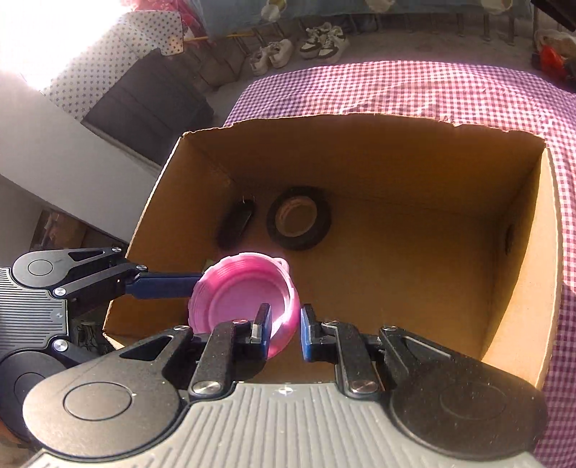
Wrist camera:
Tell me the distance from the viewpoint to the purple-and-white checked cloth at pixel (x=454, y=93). 23.9 centimeters
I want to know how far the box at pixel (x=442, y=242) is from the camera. 19.9 centimeters
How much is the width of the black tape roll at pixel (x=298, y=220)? 6.5 centimeters
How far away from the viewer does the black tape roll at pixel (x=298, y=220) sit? 26.2 centimeters
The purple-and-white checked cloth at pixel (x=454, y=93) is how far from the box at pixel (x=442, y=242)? 19.7 centimeters
